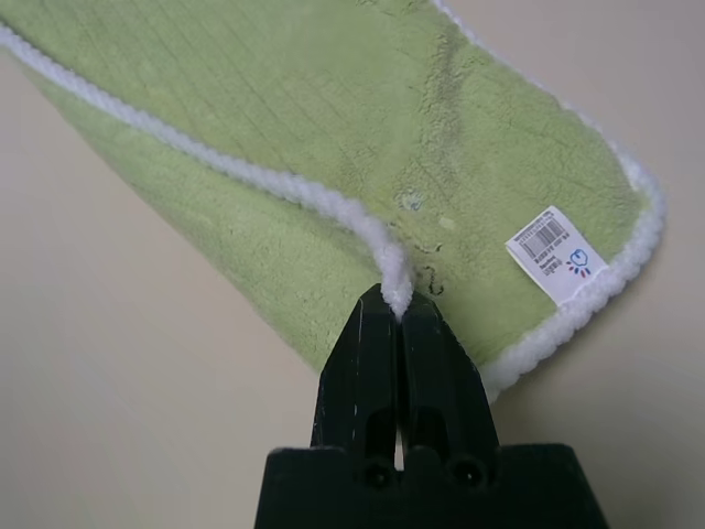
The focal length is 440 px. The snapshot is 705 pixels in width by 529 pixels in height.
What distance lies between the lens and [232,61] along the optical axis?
198 millimetres

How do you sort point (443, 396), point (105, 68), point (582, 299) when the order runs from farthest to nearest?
point (105, 68) → point (582, 299) → point (443, 396)

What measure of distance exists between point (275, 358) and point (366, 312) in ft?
0.304

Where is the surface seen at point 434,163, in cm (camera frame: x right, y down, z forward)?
(3.3, -4.0, 16.9)

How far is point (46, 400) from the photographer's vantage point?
195 mm

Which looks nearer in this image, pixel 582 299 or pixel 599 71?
pixel 582 299

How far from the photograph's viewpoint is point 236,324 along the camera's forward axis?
19.8 centimetres

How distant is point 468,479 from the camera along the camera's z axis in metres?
0.067

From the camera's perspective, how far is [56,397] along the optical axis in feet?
0.639

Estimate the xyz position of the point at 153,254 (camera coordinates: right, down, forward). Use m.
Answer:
(-0.098, -0.007, 0.219)

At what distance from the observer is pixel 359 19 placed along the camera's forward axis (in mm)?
196

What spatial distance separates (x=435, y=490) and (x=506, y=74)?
0.571 ft

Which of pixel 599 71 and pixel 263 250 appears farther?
pixel 599 71

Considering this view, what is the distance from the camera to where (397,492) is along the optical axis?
0.202 ft

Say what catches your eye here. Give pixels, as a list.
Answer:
- small printed label (556,254)

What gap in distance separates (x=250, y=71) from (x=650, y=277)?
7.69 inches

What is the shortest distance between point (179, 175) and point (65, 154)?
121 millimetres

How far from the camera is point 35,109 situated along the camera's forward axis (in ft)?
0.897
